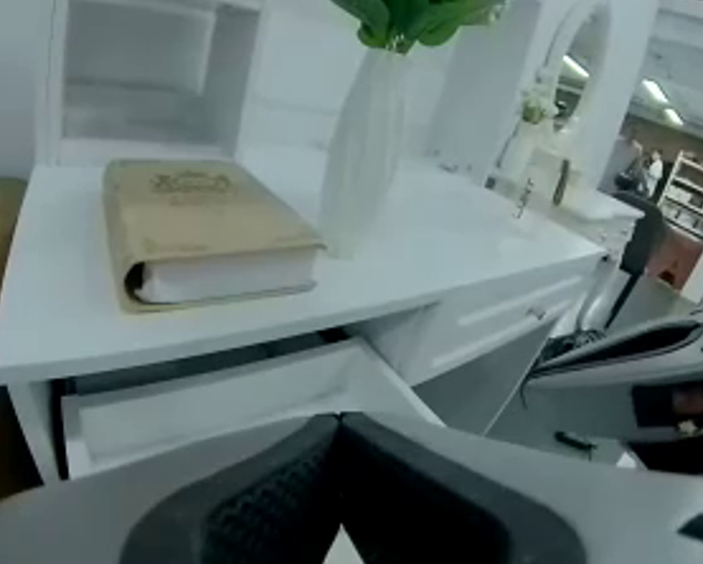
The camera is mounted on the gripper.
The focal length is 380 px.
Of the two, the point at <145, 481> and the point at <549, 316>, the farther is the point at <549, 316>.
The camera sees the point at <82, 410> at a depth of eleven inches.
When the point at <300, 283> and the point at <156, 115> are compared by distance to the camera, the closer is the point at <300, 283>.
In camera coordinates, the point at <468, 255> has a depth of twenty inches.
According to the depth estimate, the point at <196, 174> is fifteen inches from the camera.
